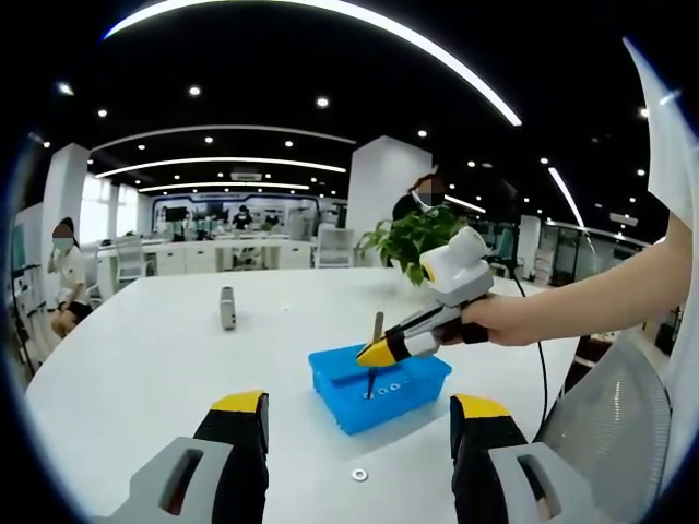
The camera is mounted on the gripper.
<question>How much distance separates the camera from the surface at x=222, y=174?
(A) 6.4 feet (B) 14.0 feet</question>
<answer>(B)</answer>
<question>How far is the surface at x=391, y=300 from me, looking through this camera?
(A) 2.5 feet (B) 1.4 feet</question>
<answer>(A)</answer>
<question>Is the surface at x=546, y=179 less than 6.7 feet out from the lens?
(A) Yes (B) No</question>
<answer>(B)</answer>
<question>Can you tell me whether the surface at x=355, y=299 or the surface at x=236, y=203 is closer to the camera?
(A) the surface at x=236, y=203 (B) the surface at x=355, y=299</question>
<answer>(B)</answer>
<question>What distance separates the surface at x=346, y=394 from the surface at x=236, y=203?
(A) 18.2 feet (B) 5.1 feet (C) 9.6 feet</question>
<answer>(A)</answer>
